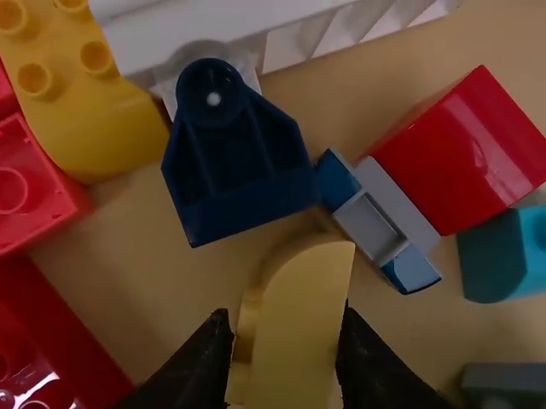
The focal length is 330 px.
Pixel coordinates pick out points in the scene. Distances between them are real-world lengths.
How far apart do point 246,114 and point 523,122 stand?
0.07 m

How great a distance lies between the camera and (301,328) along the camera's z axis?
0.259 ft

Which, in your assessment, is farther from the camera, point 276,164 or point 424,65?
point 424,65

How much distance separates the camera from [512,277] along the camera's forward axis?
3.55 inches

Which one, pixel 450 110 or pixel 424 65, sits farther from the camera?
pixel 424 65

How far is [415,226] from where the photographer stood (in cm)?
9.4

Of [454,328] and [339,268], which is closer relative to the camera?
[339,268]

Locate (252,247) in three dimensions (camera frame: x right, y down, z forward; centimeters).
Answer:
(-0.9, 1.3, 10.8)

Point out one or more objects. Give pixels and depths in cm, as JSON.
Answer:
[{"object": "yellow block", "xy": [300, 333], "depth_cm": 7.9}]

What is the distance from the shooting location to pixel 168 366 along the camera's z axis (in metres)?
0.06

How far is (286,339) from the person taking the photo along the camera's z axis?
0.258ft

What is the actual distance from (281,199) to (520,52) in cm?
10.2

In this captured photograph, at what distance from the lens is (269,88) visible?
4.26 inches

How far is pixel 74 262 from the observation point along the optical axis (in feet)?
0.35

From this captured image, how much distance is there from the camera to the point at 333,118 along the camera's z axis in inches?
4.30

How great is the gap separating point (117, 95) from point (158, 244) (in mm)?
46

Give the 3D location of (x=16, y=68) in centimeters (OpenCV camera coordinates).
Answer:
(-6.5, -3.4, 8.1)

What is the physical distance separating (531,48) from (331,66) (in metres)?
0.07
